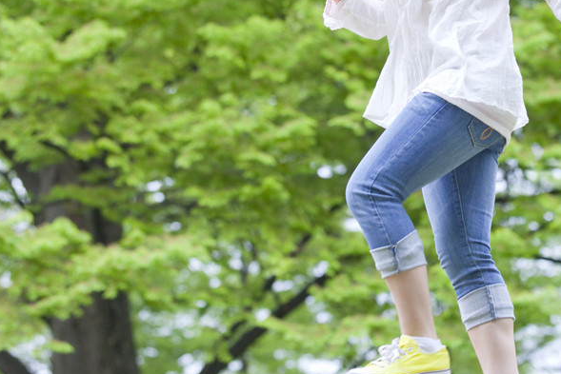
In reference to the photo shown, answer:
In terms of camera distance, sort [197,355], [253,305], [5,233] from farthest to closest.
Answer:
1. [197,355]
2. [253,305]
3. [5,233]

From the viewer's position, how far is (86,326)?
970 centimetres

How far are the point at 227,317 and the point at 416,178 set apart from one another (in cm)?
611

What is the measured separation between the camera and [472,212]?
309 centimetres

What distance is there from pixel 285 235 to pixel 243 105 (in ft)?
3.86

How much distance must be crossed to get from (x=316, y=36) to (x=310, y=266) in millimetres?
2010

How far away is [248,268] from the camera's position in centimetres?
1229

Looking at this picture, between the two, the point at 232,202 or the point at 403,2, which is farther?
the point at 232,202

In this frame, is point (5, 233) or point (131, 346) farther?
point (131, 346)

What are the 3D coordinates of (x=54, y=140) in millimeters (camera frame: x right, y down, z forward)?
(-1815, -383, 7934)

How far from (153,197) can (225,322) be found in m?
1.81

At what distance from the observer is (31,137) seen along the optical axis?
841 cm

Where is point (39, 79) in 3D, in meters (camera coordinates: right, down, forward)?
(-1.90, -0.86, 7.75)

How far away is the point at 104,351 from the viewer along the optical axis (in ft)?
31.9

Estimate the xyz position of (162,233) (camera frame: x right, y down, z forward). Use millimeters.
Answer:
(-980, 386, 8174)

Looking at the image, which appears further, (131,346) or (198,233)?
(131,346)

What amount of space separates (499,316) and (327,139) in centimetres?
601

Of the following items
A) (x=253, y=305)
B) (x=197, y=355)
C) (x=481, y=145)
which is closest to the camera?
(x=481, y=145)

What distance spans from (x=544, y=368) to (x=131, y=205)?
358 inches

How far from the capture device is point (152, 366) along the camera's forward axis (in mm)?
14132

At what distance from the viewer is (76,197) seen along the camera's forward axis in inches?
330

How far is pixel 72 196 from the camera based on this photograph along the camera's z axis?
840 centimetres

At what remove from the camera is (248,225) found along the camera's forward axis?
8.38 m
